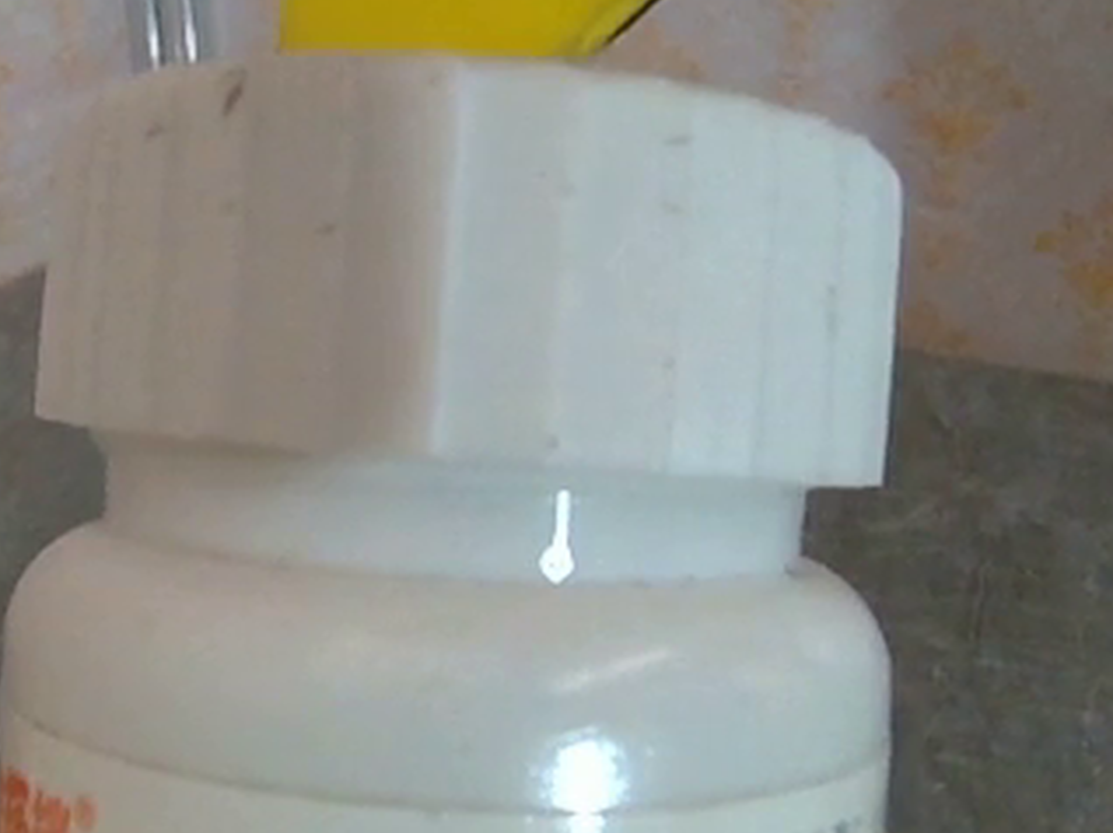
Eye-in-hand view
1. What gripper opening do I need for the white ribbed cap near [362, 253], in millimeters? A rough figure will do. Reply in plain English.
In reality, the white ribbed cap near [362, 253] is 15 millimetres wide.
